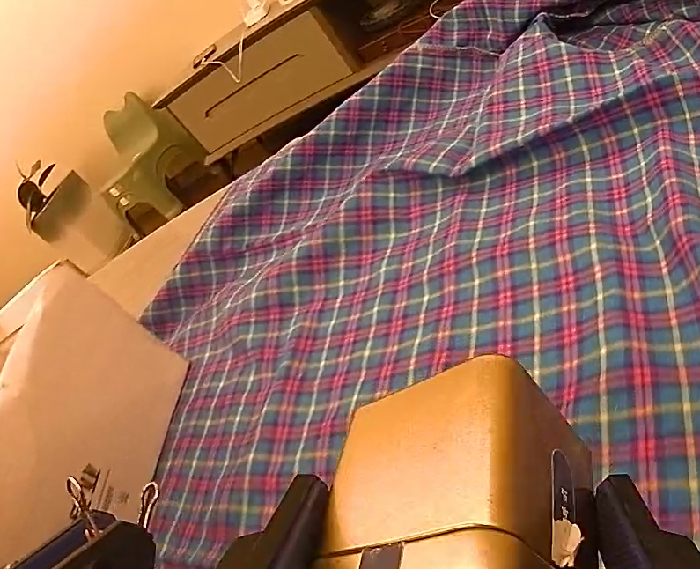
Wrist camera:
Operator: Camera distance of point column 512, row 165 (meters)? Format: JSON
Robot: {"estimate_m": 0.284}
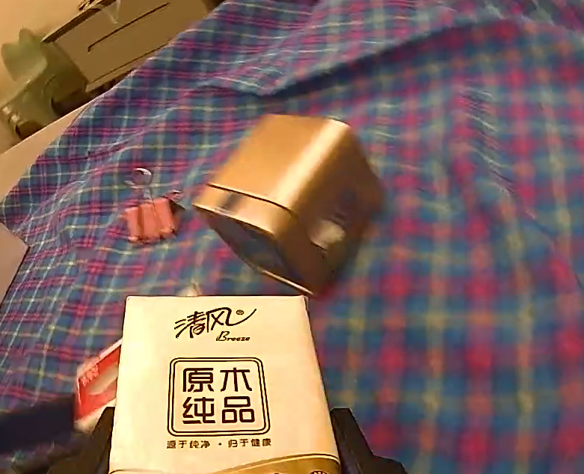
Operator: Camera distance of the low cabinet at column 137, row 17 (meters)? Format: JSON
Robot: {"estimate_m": 1.366}
